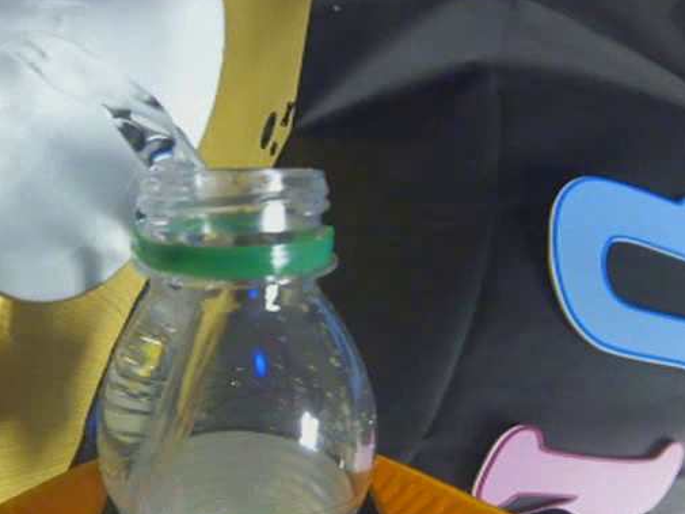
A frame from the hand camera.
(1) Please tell me the depth of the spot at (307, 453) as seen from the camera.
Solution: 77 mm
(2) Length of the straight line joining the spot at (372, 304) and the spot at (533, 107)?
Solution: 392 mm
(3) For this photo, is the spot at (356, 198) or the spot at (110, 417) closer to the camera?
Solution: The spot at (110, 417)
